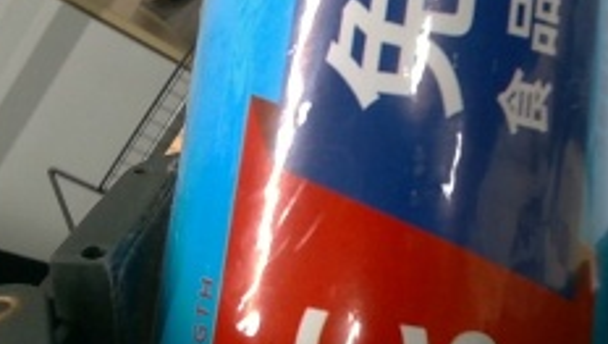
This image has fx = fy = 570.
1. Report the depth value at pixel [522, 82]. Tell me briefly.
Roughly 62 millimeters.
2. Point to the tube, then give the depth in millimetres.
[407, 143], 60 millimeters
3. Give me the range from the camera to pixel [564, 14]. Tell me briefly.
About 64 millimeters.
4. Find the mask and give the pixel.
I can't tell, because I don't see any mask.
